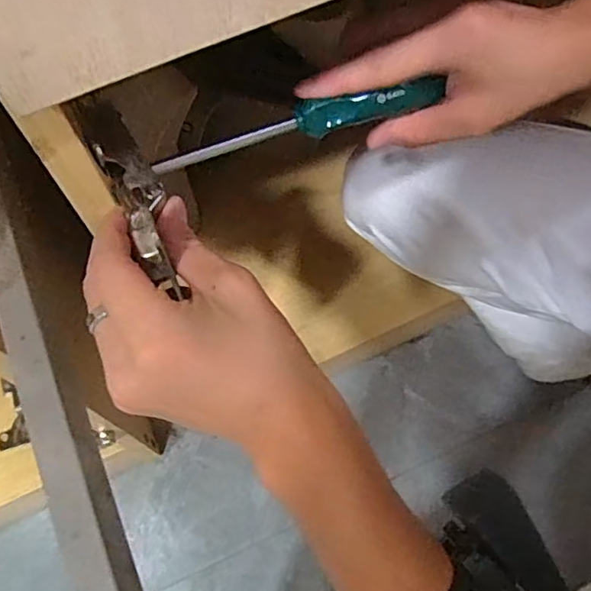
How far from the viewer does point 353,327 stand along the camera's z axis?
66.7cm

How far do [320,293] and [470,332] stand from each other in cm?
21.1

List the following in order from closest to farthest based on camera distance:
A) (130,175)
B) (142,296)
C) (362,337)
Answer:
(142,296)
(130,175)
(362,337)

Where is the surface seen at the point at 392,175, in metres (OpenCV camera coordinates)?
(0.073, -0.090, 0.439)

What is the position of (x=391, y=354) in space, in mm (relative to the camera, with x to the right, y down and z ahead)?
(123, 76, 756)

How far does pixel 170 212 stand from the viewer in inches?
10.87

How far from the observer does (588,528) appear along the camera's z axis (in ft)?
2.162

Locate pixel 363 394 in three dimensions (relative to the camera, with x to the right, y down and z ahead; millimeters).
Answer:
(85, 124, 735)

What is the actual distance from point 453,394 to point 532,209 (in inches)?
14.06

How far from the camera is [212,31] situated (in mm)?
195

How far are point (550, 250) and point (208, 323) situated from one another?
0.309 m

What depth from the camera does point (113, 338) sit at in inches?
9.26

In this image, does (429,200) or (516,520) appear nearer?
(516,520)

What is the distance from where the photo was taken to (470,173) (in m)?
0.427

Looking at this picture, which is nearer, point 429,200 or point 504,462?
point 429,200

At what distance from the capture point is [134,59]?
7.44 inches

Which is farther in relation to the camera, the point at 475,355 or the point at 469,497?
the point at 475,355

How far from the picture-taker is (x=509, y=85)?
307 mm

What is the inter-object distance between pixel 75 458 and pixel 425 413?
52.0 centimetres

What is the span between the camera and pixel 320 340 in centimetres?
66.4

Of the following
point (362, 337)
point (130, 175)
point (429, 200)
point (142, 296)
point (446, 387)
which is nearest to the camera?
point (142, 296)

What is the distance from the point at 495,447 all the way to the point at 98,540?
54.9 cm

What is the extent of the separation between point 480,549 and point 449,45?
24.3cm
